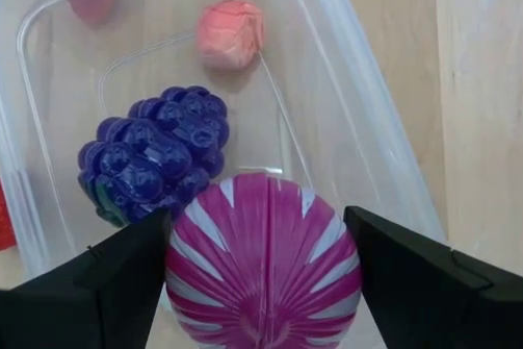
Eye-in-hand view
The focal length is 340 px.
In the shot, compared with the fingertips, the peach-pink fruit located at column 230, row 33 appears higher.
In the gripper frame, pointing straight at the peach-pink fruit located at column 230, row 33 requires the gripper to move up.
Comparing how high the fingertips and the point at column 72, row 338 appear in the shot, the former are higher.
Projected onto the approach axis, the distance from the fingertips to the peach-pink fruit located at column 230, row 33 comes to 0.046 meters.
